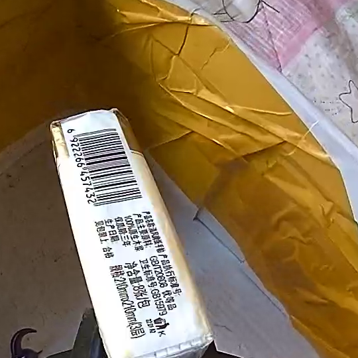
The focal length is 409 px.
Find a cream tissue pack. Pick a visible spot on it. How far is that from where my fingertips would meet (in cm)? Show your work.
Where the fingertips would meet: pixel (146, 328), depth ≈ 12.9 cm
Cream tissue pack: pixel (124, 238), depth ≈ 9.8 cm
Forward = object depth − fingertip depth = 9.8 − 12.9 = -3.1 cm
Right of the fingertips ≈ -0.6 cm
Down from the fingertips ≈ -3.1 cm
Straight-line distance = √(forward² + right² + down²) = √((-3.1)² + (-0.6)² + (-3.1)²) = 4.4 cm
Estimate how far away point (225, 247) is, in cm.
21.0
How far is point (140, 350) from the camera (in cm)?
8.4
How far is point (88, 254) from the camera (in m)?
0.096
